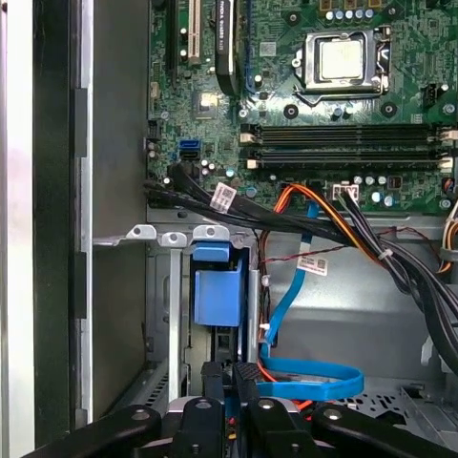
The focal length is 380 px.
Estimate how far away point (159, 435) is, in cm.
10.3
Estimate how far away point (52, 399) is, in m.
0.179
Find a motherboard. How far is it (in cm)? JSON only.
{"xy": [330, 95], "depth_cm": 30.3}
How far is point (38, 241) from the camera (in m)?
0.177
